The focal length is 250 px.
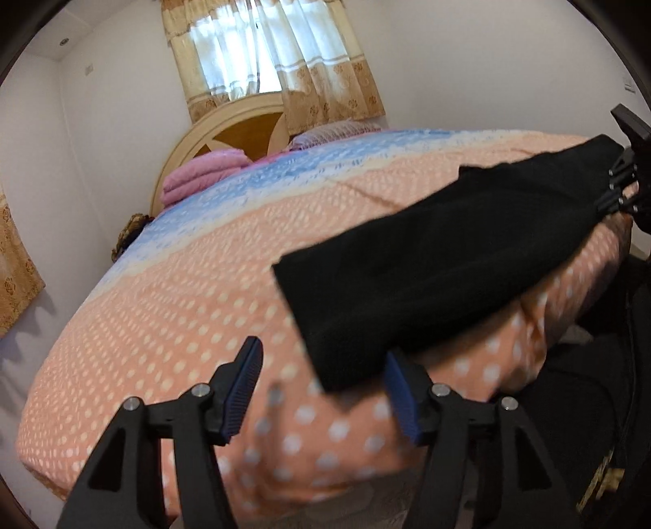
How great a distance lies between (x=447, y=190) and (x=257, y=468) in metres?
0.28

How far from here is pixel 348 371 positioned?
11.1 centimetres

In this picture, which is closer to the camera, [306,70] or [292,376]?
[292,376]

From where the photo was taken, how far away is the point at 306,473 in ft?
0.29

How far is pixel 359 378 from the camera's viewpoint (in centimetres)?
11.2

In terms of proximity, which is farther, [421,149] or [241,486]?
[421,149]

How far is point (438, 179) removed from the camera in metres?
0.31

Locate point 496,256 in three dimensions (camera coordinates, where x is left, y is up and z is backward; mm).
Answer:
(-113, 13, -127)

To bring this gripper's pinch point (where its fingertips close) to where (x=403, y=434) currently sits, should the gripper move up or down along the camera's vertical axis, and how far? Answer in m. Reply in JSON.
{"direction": "down", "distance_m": 0.037}

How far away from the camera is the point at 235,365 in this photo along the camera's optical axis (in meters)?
0.09

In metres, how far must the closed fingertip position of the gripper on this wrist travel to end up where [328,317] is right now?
0.02

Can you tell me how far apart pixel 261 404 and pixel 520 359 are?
14.8 centimetres

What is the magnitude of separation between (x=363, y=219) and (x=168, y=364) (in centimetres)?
24.9

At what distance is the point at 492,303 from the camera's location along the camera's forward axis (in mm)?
117

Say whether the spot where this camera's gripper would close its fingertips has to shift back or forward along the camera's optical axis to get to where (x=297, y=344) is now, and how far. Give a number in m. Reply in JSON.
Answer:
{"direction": "forward", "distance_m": 0.022}

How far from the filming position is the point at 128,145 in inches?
52.32

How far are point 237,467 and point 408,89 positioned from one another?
257.8 cm

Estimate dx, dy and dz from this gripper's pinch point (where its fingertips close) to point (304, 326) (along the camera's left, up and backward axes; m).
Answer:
(0.007, 0.007, -0.010)

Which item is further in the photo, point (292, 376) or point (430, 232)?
point (430, 232)

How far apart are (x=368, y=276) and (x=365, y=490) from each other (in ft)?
0.40

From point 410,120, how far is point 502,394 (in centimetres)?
245.3

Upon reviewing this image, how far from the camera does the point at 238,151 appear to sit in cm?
139.7

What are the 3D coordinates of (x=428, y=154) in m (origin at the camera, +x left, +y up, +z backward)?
(-0.255, 0.284, -0.482)

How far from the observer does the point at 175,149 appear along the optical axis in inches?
57.81

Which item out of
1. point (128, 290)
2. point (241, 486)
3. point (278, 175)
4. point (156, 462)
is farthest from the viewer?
point (278, 175)

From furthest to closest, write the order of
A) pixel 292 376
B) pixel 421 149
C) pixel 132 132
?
pixel 132 132 → pixel 421 149 → pixel 292 376

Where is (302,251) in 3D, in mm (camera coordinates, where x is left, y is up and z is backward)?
(12, 21, -195)
